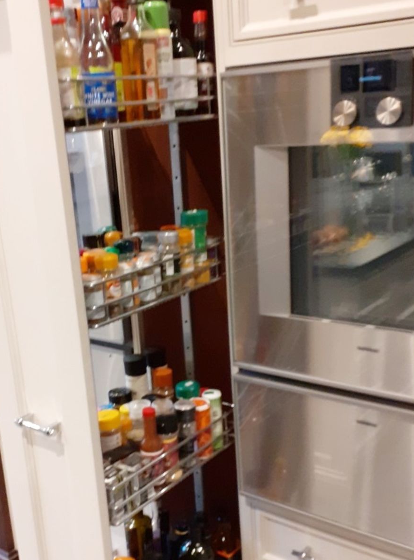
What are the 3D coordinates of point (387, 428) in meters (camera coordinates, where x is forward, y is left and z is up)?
(1.25, -0.32, -0.27)

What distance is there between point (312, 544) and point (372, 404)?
0.38 m

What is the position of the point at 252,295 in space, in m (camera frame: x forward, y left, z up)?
(1.35, -0.09, -0.03)

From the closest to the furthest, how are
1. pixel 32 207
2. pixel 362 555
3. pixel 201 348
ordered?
pixel 32 207, pixel 362 555, pixel 201 348

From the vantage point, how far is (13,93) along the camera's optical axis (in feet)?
3.52

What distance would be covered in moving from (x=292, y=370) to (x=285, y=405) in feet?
0.25

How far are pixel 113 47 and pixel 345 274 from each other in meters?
0.58

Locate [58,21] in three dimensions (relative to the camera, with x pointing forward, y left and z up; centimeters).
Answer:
(110, 23, 40)

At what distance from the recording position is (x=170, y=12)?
4.74 feet

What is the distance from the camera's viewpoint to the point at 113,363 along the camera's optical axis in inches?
66.3

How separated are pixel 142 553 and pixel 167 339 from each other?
50cm

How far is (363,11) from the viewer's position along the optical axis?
1138 mm

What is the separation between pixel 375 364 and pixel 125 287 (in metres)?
0.46

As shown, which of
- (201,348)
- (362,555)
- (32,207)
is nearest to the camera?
(32,207)

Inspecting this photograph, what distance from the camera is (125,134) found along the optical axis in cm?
158

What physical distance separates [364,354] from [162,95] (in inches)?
23.4

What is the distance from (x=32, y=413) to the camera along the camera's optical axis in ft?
4.03

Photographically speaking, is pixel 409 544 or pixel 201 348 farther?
pixel 201 348

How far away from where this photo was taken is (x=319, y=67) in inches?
46.1

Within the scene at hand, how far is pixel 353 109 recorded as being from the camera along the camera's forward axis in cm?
114

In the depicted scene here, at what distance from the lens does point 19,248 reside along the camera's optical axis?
1136 mm

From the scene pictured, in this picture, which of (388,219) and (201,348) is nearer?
(388,219)

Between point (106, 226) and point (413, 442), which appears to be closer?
point (413, 442)
